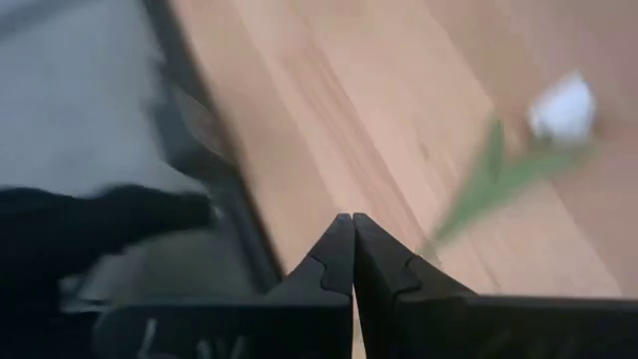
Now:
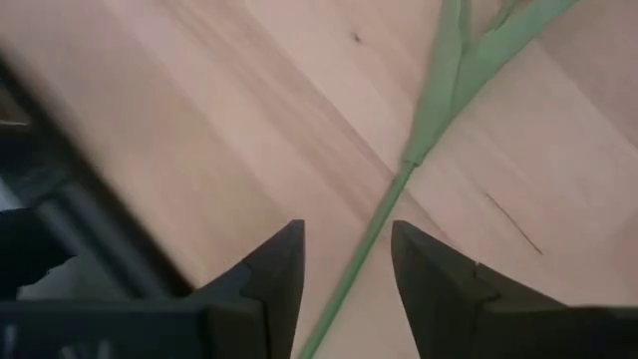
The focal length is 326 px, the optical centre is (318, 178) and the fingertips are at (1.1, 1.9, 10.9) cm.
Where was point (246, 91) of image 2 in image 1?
[348, 167]
